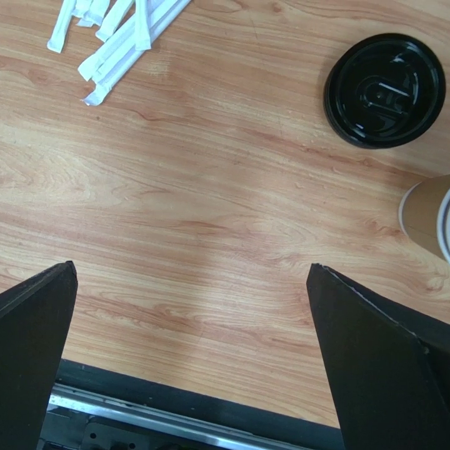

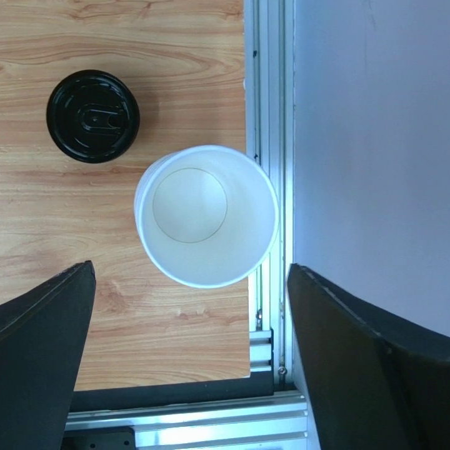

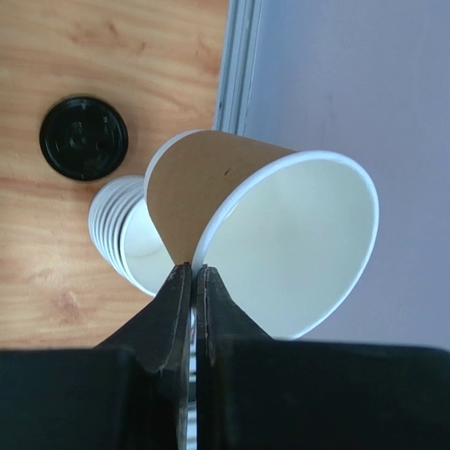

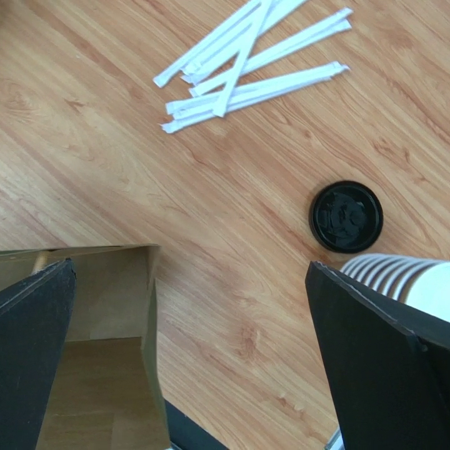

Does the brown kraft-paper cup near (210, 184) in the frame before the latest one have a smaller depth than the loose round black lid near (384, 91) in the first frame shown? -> yes
